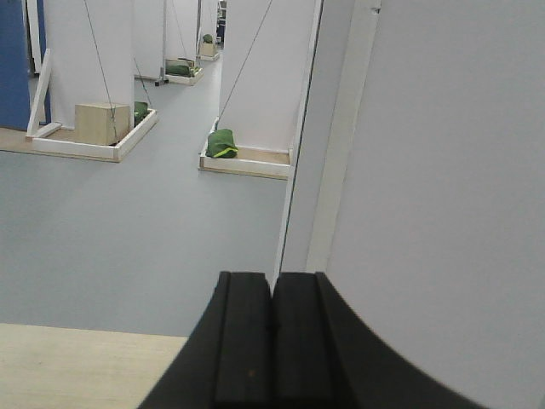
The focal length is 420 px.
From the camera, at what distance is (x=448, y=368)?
636mm

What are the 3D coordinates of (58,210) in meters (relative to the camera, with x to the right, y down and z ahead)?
(-0.986, 0.106, 2.020)

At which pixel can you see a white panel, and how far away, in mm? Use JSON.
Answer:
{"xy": [443, 196], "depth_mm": 535}

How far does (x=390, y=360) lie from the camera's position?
77mm

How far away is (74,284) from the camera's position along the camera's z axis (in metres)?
1.534

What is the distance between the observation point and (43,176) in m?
2.328

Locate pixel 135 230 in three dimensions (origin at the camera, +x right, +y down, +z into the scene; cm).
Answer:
(-59.9, 19.4, 193.0)

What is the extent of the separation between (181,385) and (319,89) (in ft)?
1.371

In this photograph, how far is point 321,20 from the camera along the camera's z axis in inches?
17.06

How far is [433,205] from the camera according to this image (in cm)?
53.9

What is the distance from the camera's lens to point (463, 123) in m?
0.500

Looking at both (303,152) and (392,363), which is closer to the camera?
(392,363)

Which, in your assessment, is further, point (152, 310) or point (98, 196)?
point (98, 196)

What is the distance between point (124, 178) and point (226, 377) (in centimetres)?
250.0

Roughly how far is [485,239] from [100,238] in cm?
163.0

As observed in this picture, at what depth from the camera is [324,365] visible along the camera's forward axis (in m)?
0.079

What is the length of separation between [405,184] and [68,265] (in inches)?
58.07

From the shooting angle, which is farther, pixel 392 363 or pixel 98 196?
pixel 98 196
